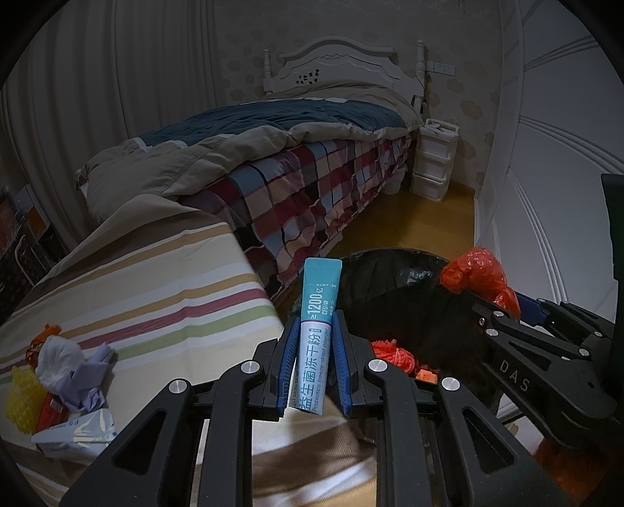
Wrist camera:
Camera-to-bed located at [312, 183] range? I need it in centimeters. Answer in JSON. {"answer_cm": 64.3}
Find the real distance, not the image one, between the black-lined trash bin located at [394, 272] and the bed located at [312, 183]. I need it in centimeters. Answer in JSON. {"answer_cm": 40.6}
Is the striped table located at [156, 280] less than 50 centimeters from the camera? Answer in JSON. {"answer": true}
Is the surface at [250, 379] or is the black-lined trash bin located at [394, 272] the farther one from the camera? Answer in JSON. {"answer": "black-lined trash bin located at [394, 272]"}
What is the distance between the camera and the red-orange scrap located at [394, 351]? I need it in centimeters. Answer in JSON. {"answer_cm": 30.3}
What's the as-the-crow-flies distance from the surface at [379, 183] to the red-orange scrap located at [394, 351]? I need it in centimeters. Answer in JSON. {"answer_cm": 95.5}
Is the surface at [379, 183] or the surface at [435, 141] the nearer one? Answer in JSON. {"answer": "surface at [379, 183]"}
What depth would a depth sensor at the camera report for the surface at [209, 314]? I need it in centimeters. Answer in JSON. {"answer_cm": 17.3}
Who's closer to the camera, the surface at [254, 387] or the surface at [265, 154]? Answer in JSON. {"answer": "surface at [254, 387]"}
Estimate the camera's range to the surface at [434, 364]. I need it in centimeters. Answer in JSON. {"answer_cm": 31.0}
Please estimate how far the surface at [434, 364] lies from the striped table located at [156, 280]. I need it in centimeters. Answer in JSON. {"answer_cm": 38.4}
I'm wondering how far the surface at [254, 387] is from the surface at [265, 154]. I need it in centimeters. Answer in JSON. {"answer_cm": 51.0}
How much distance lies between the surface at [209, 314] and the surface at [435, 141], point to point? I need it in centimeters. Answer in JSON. {"answer_cm": 170.2}
